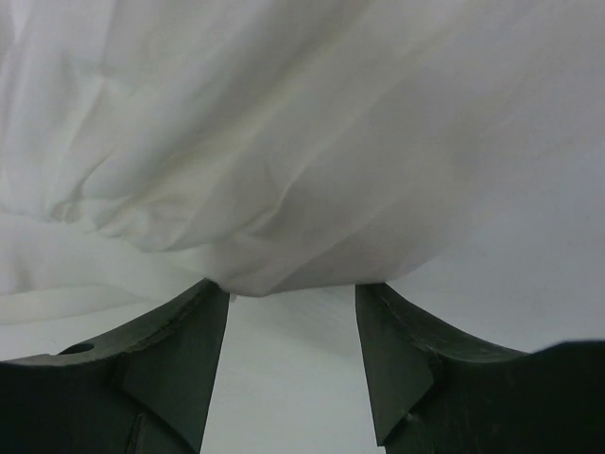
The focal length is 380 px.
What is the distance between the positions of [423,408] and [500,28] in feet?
0.361

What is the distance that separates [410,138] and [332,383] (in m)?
0.146

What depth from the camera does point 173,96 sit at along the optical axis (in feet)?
0.434

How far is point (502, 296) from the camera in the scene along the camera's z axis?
163 mm

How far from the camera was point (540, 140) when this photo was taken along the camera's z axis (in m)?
0.127

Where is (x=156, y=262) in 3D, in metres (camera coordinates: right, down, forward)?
(-0.068, 0.015, 0.170)

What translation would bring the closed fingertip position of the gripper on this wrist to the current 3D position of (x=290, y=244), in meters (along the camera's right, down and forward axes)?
(0.000, -0.013, 0.004)

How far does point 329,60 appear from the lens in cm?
12.5

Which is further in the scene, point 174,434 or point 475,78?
point 475,78

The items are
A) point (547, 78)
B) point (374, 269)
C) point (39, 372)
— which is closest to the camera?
point (39, 372)

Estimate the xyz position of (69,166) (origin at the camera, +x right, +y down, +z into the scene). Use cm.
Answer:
(-9.6, -2.6, 15.0)

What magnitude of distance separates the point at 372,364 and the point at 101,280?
13.8cm

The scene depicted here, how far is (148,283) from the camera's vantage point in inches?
6.93

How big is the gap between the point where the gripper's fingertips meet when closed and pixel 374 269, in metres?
0.037

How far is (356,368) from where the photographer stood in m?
0.203

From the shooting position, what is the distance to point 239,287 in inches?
6.39

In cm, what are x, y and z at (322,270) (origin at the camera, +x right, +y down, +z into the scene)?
(0.8, 1.7, 16.0)

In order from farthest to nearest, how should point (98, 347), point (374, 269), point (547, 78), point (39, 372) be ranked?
point (374, 269), point (547, 78), point (98, 347), point (39, 372)

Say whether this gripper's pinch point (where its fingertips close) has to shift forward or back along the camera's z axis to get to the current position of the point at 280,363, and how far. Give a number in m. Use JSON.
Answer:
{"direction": "forward", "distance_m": 0.062}

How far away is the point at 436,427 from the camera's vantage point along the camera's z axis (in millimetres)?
63

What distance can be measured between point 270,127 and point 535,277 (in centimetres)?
12.5

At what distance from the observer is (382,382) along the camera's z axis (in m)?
0.099

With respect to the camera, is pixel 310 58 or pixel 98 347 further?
pixel 310 58

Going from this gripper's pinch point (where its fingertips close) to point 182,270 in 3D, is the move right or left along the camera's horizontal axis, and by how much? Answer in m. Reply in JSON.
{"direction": "left", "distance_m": 0.049}

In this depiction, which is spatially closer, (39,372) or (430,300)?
(39,372)

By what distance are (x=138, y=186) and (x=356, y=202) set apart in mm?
88

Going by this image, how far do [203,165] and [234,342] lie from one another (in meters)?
0.108
